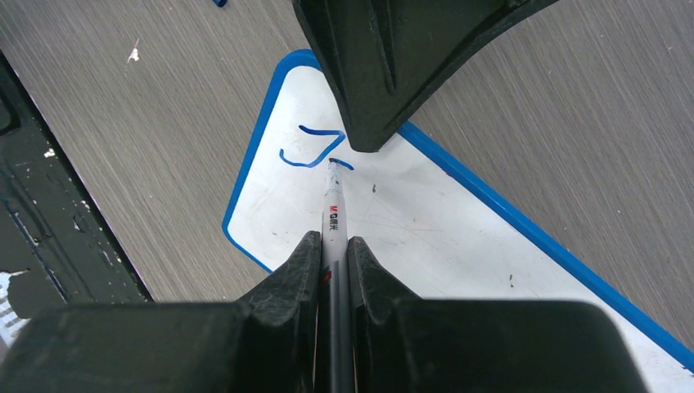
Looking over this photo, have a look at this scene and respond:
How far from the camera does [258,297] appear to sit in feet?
0.271

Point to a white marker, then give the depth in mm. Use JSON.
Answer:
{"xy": [333, 217], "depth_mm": 141}

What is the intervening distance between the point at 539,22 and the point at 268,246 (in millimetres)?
330

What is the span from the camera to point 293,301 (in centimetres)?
8.0

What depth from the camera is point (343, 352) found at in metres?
0.095

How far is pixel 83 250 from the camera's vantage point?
323mm

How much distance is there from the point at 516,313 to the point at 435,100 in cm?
32.9

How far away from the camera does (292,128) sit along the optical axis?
183mm

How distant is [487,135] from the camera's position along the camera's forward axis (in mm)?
341

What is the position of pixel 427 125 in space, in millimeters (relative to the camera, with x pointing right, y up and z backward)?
(81, 72, -338)

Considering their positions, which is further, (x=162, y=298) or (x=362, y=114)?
(x=162, y=298)

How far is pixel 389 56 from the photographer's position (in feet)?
0.388

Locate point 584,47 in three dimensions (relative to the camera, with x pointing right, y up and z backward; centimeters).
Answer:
(23.6, 15.0, -34.1)

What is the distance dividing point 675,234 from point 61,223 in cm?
59.5

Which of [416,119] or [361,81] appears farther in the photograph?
[416,119]

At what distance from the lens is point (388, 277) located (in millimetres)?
97

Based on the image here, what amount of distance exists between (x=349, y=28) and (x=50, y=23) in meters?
0.347

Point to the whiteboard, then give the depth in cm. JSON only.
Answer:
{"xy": [425, 220], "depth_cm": 18.1}
